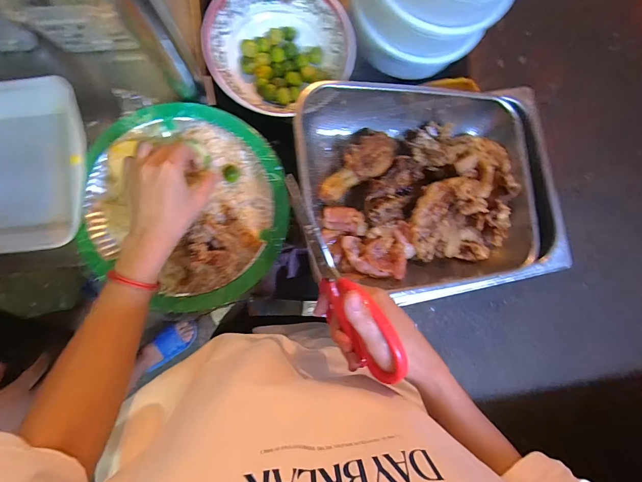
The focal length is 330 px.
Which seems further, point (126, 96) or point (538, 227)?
point (538, 227)

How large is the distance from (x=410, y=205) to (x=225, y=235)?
23.6 centimetres

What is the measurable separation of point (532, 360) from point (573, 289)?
0.398 metres

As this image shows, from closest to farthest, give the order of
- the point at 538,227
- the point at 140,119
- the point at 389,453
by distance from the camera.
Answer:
the point at 389,453 → the point at 140,119 → the point at 538,227

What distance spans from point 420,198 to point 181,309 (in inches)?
12.91

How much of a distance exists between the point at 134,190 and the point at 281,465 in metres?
0.282

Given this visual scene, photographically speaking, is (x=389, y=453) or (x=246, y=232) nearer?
(x=389, y=453)

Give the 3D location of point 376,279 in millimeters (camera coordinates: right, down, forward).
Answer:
(68, 47, 410)

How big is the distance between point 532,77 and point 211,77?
4.344 feet

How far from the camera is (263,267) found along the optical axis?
43.0cm

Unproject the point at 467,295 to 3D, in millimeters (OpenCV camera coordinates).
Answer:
(561, 208, 1276)

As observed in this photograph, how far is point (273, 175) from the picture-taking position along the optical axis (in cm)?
42.8

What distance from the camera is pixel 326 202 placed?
410 mm

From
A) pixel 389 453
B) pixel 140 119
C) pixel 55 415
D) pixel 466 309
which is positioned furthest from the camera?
pixel 466 309

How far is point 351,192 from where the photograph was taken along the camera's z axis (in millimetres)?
440

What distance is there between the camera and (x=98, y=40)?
1.408ft

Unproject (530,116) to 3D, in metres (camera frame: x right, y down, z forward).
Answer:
(0.298, -0.178, 0.473)

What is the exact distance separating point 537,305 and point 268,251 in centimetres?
133.6

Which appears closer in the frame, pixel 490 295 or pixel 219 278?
pixel 219 278

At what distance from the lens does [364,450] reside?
0.200 meters

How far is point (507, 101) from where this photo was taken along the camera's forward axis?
46.2cm

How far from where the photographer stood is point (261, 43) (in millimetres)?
495

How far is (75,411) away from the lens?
254mm
